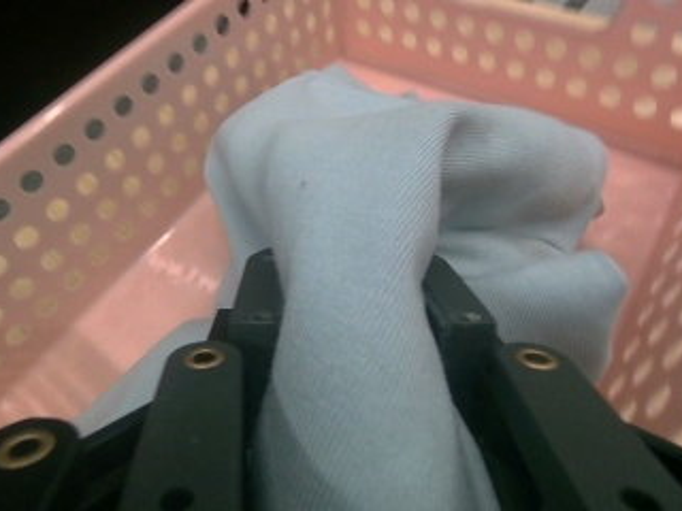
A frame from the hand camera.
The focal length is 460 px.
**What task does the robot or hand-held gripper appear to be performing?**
The gripper appears to be grasping a piece of fabric in order to pick it up from, or place it into, a basket.

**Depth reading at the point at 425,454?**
2.5 inches

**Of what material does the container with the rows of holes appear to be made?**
It appears to be made of moulded plastic.

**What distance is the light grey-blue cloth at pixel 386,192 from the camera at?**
3.4 inches

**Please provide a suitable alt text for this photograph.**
A black two-jawed gripper holds a bunched light blue cloth inside a pink perforated basket.

